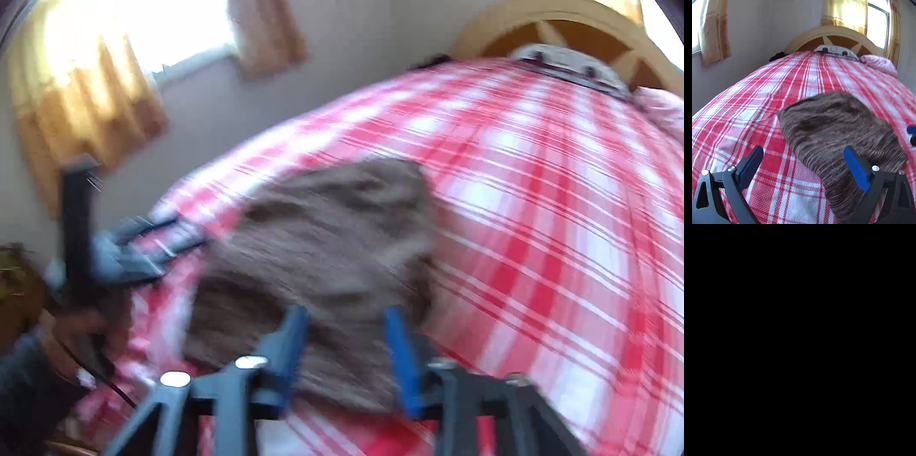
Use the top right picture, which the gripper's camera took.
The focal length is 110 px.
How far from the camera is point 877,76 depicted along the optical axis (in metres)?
0.720

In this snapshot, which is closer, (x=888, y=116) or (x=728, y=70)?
(x=888, y=116)

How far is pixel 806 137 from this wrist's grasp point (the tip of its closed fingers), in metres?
0.027

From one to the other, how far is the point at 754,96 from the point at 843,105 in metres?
0.271

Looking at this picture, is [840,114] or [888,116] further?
[888,116]

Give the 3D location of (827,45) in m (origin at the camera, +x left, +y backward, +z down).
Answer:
(-0.323, -1.226, -0.913)

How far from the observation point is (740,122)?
8.45 inches

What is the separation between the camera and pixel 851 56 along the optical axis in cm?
119.5

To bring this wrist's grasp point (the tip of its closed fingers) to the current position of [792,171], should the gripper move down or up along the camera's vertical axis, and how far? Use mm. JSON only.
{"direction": "down", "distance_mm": 50}

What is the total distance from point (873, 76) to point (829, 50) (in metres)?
0.765

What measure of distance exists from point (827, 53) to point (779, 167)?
4.692 feet

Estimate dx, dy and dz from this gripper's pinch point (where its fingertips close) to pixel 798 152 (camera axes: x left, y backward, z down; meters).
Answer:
(0.006, -0.011, 0.014)

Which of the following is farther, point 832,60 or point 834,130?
point 832,60

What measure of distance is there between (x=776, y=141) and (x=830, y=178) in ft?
0.392

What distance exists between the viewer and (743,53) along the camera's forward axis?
3.881 ft

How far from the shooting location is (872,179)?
5.2cm

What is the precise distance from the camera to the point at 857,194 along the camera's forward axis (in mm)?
91

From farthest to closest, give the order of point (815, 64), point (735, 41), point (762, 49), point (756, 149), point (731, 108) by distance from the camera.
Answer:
1. point (762, 49)
2. point (735, 41)
3. point (815, 64)
4. point (731, 108)
5. point (756, 149)

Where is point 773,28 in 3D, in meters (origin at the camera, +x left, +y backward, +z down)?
(0.527, -1.397, -1.495)

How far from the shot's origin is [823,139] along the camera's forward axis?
154 mm

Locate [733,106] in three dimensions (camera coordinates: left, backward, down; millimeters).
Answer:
(215, -270, -19)

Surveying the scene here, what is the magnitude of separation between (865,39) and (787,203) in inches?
78.80

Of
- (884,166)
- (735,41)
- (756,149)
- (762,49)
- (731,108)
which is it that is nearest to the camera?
(756,149)

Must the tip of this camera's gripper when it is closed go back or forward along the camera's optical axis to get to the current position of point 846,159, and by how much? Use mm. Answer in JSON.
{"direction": "back", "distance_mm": 34}

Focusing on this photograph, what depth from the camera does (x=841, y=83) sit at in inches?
17.19

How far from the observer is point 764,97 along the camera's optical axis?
1.020 ft

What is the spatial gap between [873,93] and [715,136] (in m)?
0.576
